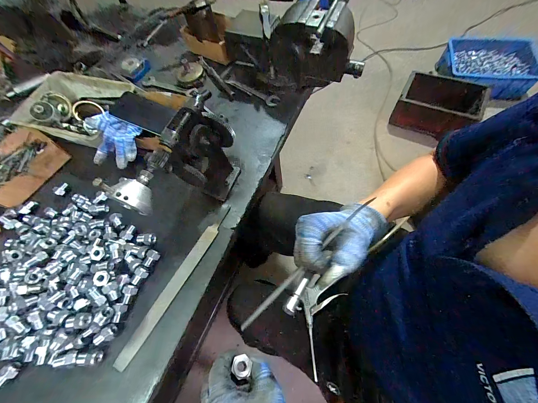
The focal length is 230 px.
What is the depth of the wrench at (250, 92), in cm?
59.5
